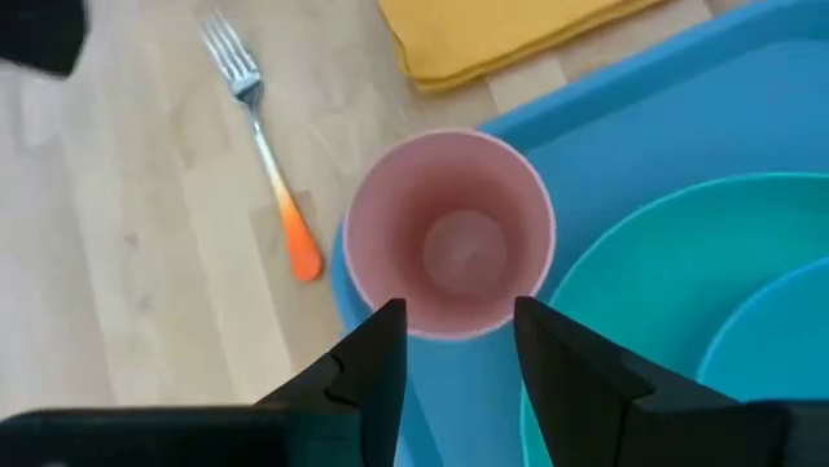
To line up with the tray at pixel (706, 110), the gripper should sidestep right.
The sideways direction that takes the gripper away from the yellow-orange napkin at pixel (461, 36) is left.
The yellow-orange napkin at pixel (461, 36) is the target; the vertical direction the tray at pixel (706, 110) needs to travel in the image is up.
